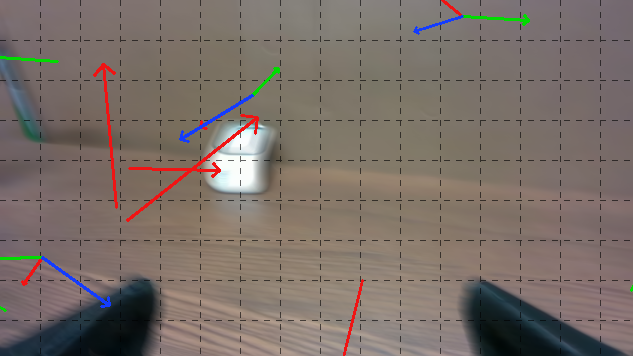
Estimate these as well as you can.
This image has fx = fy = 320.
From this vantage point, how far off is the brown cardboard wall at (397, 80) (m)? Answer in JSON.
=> {"estimate_m": 0.555}
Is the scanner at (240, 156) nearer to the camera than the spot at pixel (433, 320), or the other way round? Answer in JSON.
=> {"estimate": "spot at pixel (433, 320)"}
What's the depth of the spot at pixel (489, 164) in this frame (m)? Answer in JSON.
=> {"estimate_m": 0.568}
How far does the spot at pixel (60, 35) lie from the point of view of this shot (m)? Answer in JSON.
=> {"estimate_m": 0.724}
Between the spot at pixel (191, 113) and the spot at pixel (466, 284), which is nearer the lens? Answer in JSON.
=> {"estimate": "spot at pixel (466, 284)"}
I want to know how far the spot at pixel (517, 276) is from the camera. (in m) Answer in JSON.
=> {"estimate_m": 0.359}
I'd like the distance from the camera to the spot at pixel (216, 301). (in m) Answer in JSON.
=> {"estimate_m": 0.336}
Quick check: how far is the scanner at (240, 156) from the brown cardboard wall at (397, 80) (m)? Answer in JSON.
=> {"estimate_m": 0.299}
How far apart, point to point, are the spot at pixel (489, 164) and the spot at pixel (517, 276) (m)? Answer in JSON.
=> {"estimate_m": 0.261}
